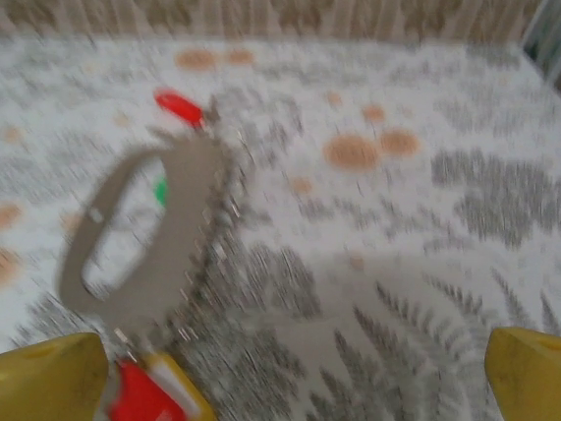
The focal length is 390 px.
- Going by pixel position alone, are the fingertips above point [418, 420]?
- Yes.
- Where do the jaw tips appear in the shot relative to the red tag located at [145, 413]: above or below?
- In the shot, the jaw tips are above the red tag located at [145, 413].
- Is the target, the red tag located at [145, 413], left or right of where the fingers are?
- Hmm, left.
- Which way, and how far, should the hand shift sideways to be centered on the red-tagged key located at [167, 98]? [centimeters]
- 10.0 cm to the left, roughly.
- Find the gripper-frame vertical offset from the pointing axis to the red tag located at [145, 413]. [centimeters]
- Go 8.1 cm down.
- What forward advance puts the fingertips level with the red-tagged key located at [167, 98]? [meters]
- Still 0.248 m.
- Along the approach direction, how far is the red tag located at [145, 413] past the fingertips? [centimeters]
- 4.2 cm ahead.
